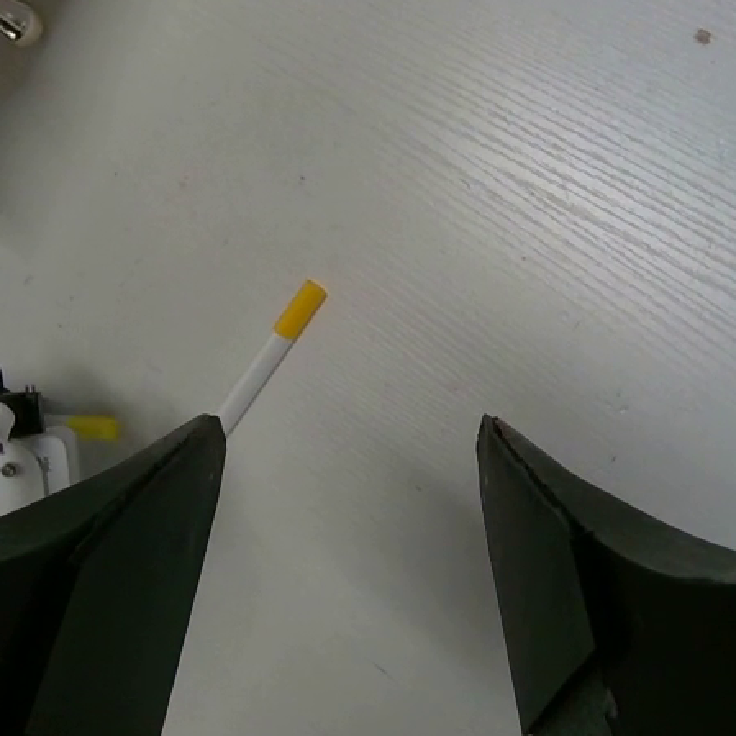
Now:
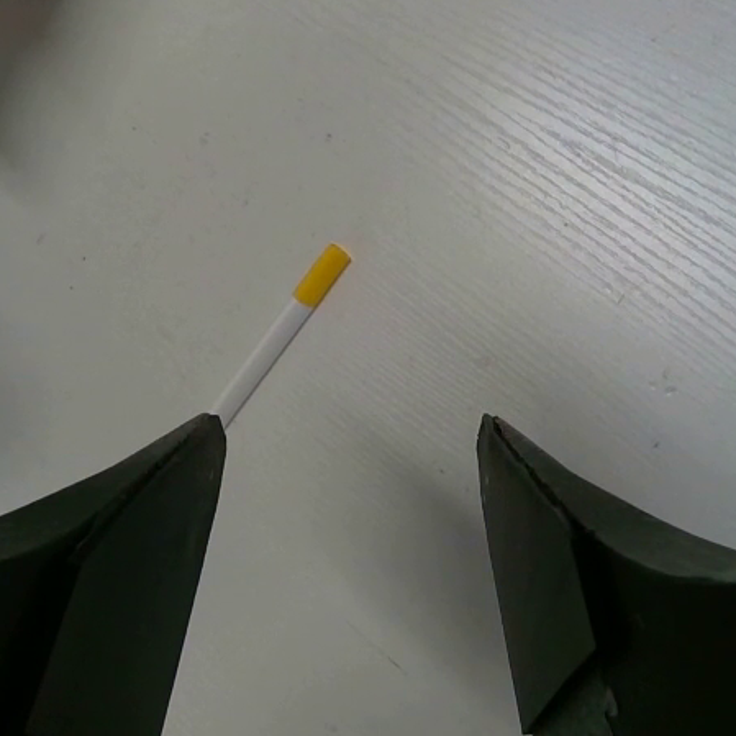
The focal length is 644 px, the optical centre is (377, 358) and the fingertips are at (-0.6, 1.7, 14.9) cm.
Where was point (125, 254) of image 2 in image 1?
[111, 294]
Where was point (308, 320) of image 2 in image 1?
[289, 352]
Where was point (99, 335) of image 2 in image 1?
[88, 370]
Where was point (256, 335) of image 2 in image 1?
[240, 366]
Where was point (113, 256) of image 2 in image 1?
[100, 295]
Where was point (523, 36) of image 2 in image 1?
[478, 86]
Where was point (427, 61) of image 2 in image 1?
[390, 109]
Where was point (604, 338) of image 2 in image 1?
[562, 362]
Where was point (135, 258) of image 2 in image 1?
[120, 297]
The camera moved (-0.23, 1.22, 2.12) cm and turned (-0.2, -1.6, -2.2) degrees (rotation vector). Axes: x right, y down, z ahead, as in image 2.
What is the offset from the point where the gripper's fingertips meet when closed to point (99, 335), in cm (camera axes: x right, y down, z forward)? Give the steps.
In image 1: (88, 370)
Lens distortion: small
Corrected for the turn = (88, 370) rotated by (0.2, 1.6, 2.2) degrees = (109, 357)
Parallax in y = 357 − 335 = 22 px
Pixels from centre = 357 − 358 = -1 px
Depth = (focal length × move down − pixels from centre × move ahead) / parallax = (644 × 1.22 − (-1) × 2.12) / 22 = (785.68 − (-2.12)) / 22 = 787.8 / 22 = 35.8 cm
Right of the camera = (x − centre x) × depth / focal length = (99 − 377) × 35.8 / 644 = -15.5 cm
Down from the camera = (y − centre y) × depth / focal length = (335 − 358) × 35.8 / 644 = -1.3 cm
From the fingertips = (right, down, depth) − fingertips = (-15.5, -1.3, 35.8) − (-0.6, 1.7, 14.9) = (-14.9, -3.0, 20.9) cm
If I closed now, would that point be between the fingertips? no
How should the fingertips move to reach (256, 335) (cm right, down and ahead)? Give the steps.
In image 1: (240, 366)
Lens distortion: small
Corrected for the turn = (240, 366) rotated by (0.2, 1.6, 2.2) degrees = (259, 359)
Parallax in y = 359 − 335 = 24 px
Pixels from centre = 359 − 358 = 1 px
Depth = (focal length × move down − pixels from centre × move ahead) / parallax = (644 × 1.22 − 1 × 2.12) / 24 = (785.68 − 2.12) / 24 = 783.56 / 24 = 32.6 cm
Right of the camera = (x − centre x) × depth / focal length = (256 − 377) × 32.6 / 644 = -6.1 cm
Down from the camera = (y − centre y) × depth / focal length = (335 − 358) × 32.6 / 644 = -1.2 cm
From the fingertips = (right, down, depth) − fingertips = (-6.1, -1.2, 32.6) − (-0.6, 1.7, 14.9) = (-5.5, -2.9, 17.7) cm
If I closed now, would that point be between the fingertips? no
